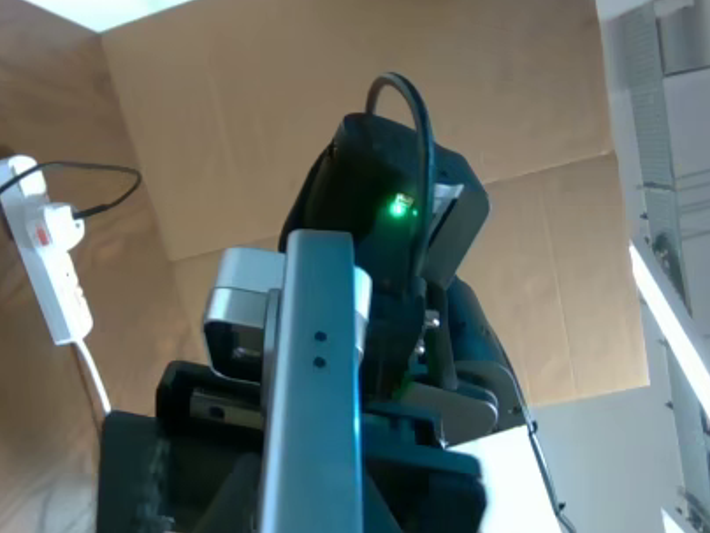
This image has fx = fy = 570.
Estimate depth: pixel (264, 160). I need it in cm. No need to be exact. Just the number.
98
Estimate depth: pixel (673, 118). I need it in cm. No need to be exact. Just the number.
325
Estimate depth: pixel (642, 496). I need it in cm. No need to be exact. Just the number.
403
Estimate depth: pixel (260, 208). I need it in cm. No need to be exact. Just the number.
100
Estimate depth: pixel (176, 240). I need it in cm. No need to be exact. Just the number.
102
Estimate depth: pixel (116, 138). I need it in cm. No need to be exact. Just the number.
91
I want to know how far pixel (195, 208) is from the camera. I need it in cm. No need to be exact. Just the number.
100
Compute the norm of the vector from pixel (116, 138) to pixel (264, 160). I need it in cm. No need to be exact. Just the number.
25
